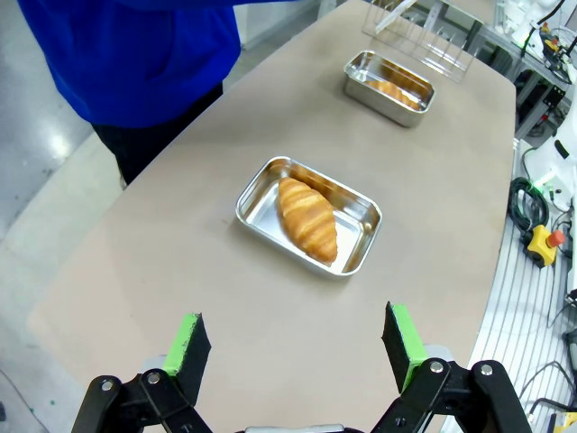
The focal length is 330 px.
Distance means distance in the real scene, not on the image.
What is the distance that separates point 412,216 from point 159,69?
0.472m

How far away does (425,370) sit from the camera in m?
0.091

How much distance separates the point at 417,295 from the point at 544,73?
155.0 centimetres

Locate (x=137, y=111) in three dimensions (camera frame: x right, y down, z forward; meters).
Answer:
(-0.250, -0.182, 0.481)

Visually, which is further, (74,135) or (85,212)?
(74,135)

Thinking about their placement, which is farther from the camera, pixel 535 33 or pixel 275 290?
pixel 535 33

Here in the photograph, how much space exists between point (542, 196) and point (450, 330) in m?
0.607

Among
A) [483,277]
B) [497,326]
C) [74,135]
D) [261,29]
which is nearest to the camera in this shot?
[483,277]

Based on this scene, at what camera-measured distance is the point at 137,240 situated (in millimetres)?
447

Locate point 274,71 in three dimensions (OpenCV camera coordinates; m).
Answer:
(-0.030, -0.318, 0.646)

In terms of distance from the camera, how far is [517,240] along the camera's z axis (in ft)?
2.275

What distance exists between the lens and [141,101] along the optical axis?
466mm

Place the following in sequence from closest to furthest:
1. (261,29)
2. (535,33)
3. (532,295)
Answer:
(532,295), (535,33), (261,29)

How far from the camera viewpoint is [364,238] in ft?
1.602

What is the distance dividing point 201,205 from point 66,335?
0.936 feet

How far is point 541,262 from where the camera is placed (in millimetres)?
655

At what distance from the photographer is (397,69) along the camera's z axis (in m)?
0.630

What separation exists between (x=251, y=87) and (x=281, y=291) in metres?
0.407

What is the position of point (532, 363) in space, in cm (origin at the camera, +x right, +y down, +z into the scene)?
(55.5, 32.5, 54.7)

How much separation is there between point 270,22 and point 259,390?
244.9cm

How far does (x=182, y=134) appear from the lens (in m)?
0.541

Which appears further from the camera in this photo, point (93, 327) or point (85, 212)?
point (85, 212)

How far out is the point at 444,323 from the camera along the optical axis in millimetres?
442
